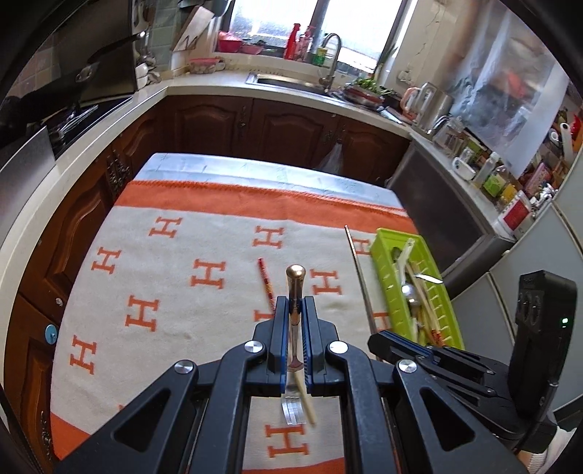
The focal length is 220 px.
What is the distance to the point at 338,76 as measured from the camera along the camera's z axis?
1052 mm

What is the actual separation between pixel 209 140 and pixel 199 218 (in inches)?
24.58

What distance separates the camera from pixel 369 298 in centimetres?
33.5

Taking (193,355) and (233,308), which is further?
(233,308)

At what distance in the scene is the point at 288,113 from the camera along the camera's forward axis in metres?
0.775

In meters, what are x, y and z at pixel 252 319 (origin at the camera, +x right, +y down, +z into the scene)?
(-0.048, 0.091, 0.272)

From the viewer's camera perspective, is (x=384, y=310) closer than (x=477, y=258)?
Yes

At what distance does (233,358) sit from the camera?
7.3 centimetres

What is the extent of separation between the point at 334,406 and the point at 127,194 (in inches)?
19.34

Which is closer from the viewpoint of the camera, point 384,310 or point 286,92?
point 384,310

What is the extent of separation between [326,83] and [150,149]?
0.977m

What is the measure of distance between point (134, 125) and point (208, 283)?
0.564 metres

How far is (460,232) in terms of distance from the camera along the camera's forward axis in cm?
62.7

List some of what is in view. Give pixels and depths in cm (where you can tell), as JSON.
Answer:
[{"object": "sink", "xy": [292, 81], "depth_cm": 101.1}, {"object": "metal fork", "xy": [295, 276]}]

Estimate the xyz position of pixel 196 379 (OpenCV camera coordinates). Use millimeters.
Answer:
(-33, 46, 64)

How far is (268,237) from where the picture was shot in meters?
0.363

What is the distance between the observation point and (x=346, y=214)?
45.4 centimetres

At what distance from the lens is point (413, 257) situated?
412 mm
